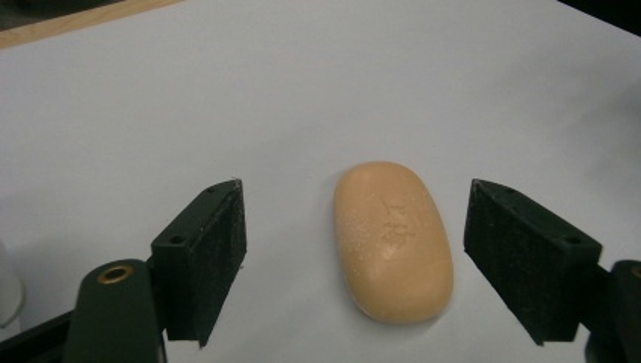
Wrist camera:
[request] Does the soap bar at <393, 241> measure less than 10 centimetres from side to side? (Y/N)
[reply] Y
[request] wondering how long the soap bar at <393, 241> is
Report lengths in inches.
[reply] Estimated 3.4 inches.
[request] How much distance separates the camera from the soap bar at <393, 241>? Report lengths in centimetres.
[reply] I'd estimate 15.9 centimetres.
